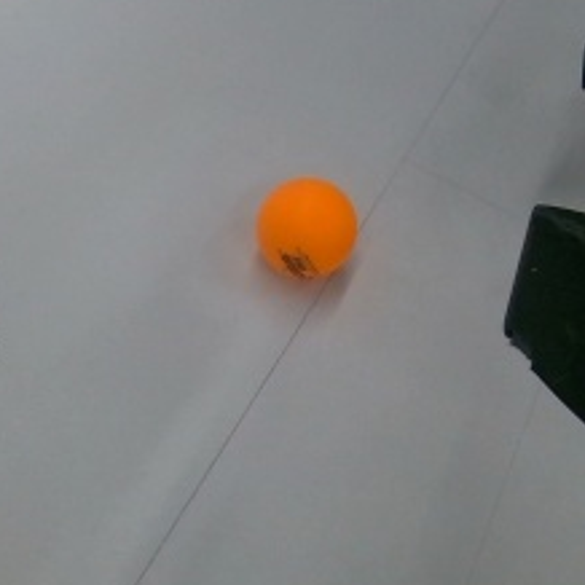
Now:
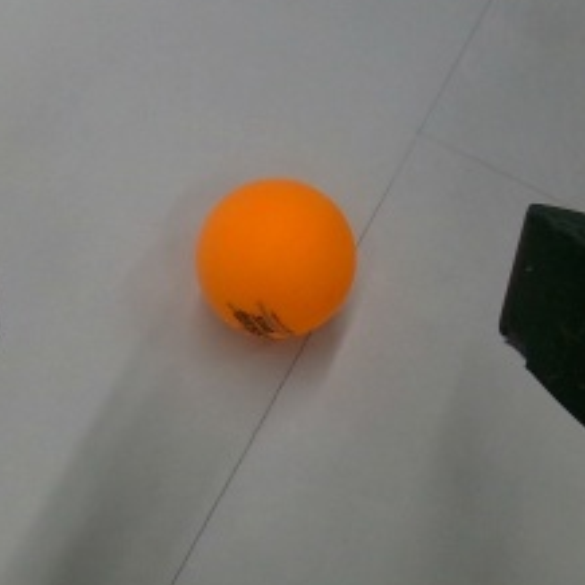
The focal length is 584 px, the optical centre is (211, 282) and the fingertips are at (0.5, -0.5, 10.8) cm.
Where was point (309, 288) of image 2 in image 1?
[329, 242]
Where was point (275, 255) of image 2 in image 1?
[309, 218]
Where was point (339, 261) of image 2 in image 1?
[347, 226]
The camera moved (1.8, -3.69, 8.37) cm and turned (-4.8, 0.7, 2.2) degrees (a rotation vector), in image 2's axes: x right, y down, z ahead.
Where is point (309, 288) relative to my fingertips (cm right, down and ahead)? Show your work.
Match in image 1: (329, 242)
Lens distortion: small
Corrected for the turn = (329, 242) rotated by (4.8, -0.7, -2.2) degrees = (320, 188)
Shift in y = 188 - 288 = -100 px
Pixels from centre = 188 - 282 = -94 px
Depth = (focal length * move down - pixels from centre * move ahead) / shift = (584 * (-3.69) - (-94) * 8.37) / (-100) = (-2154.96 - (-786.78)) / (-100) = -1368.18 / (-100) = 13.7 cm
Right of the camera = (x - centre x) * depth / focal length = (309 - 211) * 13.7 / 584 = 2.3 cm
Down from the camera = (y - centre y) * depth / focal length = (288 - 282) * 13.7 / 584 = 0.1 cm
From the fingertips = (right, down, depth) - fingertips = (2.3, 0.1, 13.7) - (0.5, -0.5, 10.8) = (1.8, 0.6, 2.9) cm
Would the fingertips close on that exact spot? no
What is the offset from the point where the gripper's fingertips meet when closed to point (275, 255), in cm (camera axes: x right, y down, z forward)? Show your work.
Match in image 1: (309, 218)
Lens distortion: small
Corrected for the turn = (309, 218) rotated by (4.8, -0.7, -2.2) degrees = (299, 164)
Shift in y = 164 - 255 = -91 px
Pixels from centre = 164 - 282 = -118 px
Depth = (focal length * move down - pixels from centre * move ahead) / shift = (584 * (-3.69) - (-118) * 8.37) / (-91) = (-2154.96 - (-987.66)) / (-91) = -1167.3 / (-91) = 12.8 cm
Right of the camera = (x - centre x) * depth / focal length = (275 - 211) * 12.8 / 584 = 1.4 cm
Down from the camera = (y - centre y) * depth / focal length = (255 - 282) * 12.8 / 584 = -0.6 cm
From the fingertips = (right, down, depth) - fingertips = (1.4, -0.6, 12.8) - (0.5, -0.5, 10.8) = (0.9, -0.1, 2.0) cm
Would the fingertips close on that exact spot? no
